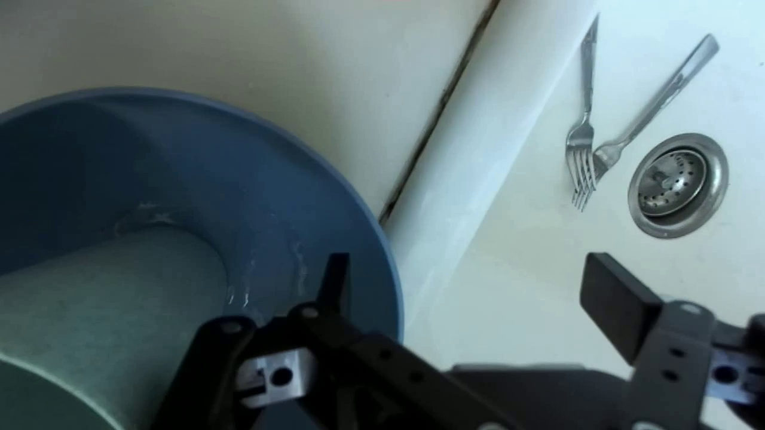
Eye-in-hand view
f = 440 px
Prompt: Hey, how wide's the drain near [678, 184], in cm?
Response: I'd put it at 11.2 cm.

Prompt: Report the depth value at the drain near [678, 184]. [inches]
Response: Somewhere near 18.6 in.

